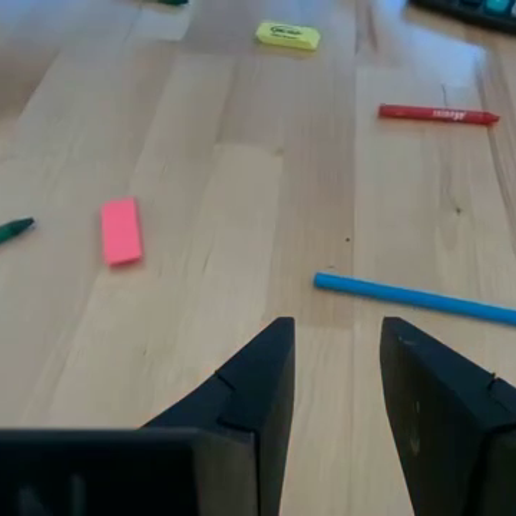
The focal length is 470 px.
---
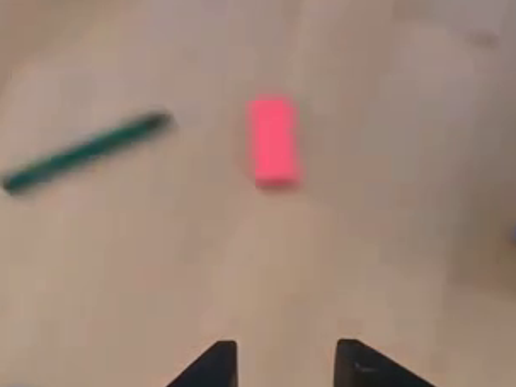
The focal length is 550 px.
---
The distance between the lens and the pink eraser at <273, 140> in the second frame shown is 257 mm.
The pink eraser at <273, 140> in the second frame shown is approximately 21 mm in width.
